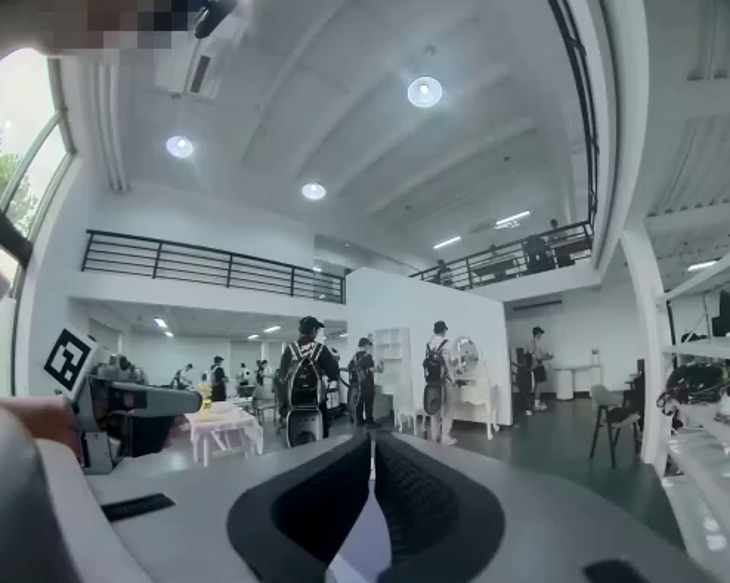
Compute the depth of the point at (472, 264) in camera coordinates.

5.30 m

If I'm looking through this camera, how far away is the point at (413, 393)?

3.88 m

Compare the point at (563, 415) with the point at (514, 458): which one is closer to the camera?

the point at (514, 458)

